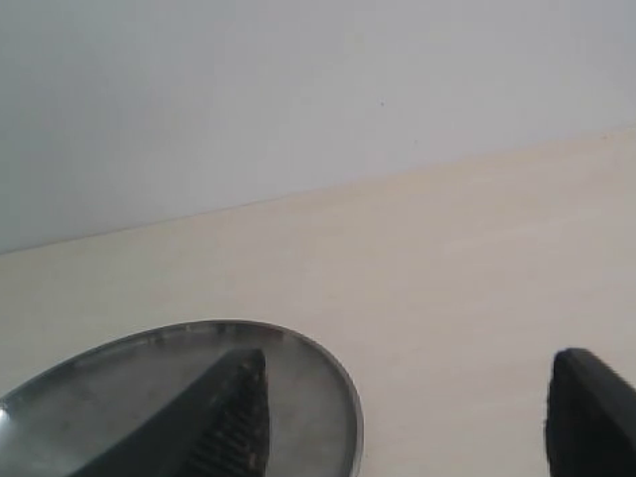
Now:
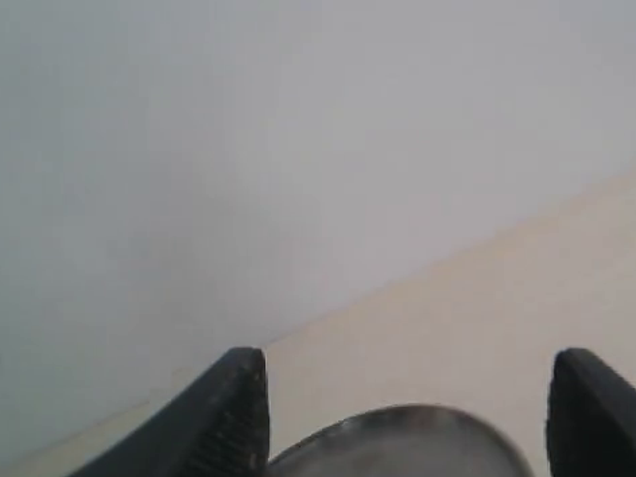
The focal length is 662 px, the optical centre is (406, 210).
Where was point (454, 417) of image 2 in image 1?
[297, 341]
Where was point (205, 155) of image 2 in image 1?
[89, 11]
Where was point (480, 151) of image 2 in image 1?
[386, 91]
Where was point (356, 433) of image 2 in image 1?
[194, 338]
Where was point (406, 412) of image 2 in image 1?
[248, 329]
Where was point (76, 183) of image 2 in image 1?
out of view
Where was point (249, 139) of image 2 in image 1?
[144, 7]
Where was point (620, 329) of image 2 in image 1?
[475, 293]
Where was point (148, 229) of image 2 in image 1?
[4, 75]
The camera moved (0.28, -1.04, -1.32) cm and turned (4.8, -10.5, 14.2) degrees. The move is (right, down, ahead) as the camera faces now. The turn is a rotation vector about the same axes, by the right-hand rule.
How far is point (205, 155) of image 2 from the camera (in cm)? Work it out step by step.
Same point in image 1: (89, 11)
Lens distortion: small
Without the rotation = (89, 11) rotated by (-4.8, 10.5, -14.2) degrees = (202, 143)
Disparity in y = 143 - 155 = -12 px
Pixels from centre = 143 - 210 = -67 px
Depth = (focal length × move down - pixels from centre × move ahead) / disparity = (662 × (-1.04) - (-67) × (-1.32)) / (-12) = (-688.48 - 88.44) / (-12) = -776.92 / (-12) = 64.7 cm
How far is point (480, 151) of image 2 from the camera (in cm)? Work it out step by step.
Same point in image 1: (386, 91)
Lens distortion: small
Without the rotation = (386, 91) rotated by (-4.8, 10.5, -14.2) degrees = (485, 140)
Disparity in y = 140 - 151 = -11 px
Pixels from centre = 140 - 210 = -70 px
Depth = (focal length × move down - pixels from centre × move ahead) / disparity = (662 × (-1.04) - (-70) × (-1.32)) / (-11) = (-688.48 - 92.4) / (-11) = -780.88 / (-11) = 71.0 cm
